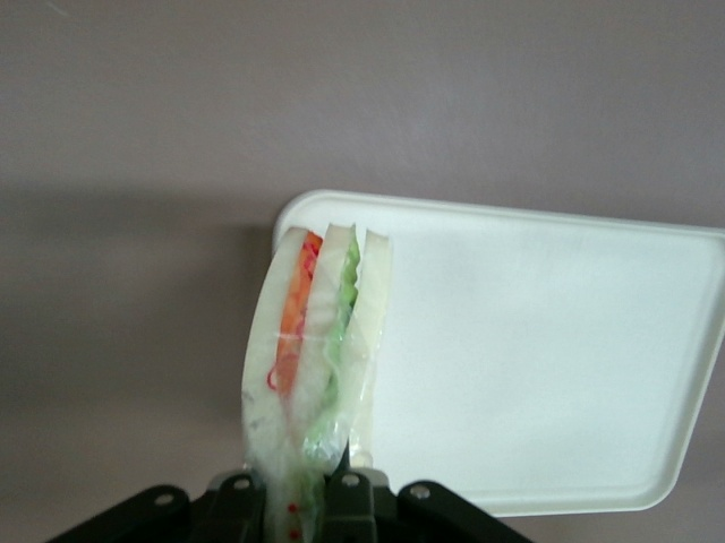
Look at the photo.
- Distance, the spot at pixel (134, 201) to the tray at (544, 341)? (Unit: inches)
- 12.6 inches
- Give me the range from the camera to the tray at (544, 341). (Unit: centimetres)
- 35.4 centimetres
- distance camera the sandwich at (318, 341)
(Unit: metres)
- 0.142 metres
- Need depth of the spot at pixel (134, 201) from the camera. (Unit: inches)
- 11.3 inches
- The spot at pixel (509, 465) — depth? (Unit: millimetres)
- 377 millimetres
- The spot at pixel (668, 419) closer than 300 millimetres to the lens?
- No
